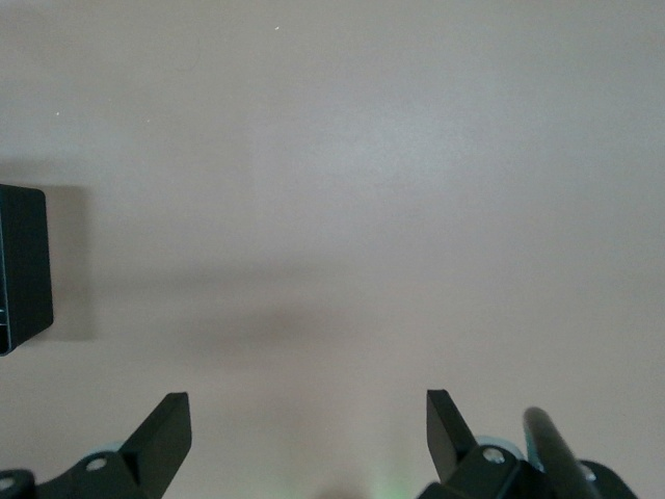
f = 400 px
Q: Please tell me the depth of the box as seen from the camera. Roughly is fine. (Use "absent" if it's out of view.)
A: 56 cm
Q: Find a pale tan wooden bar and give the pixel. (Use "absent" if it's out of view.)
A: absent
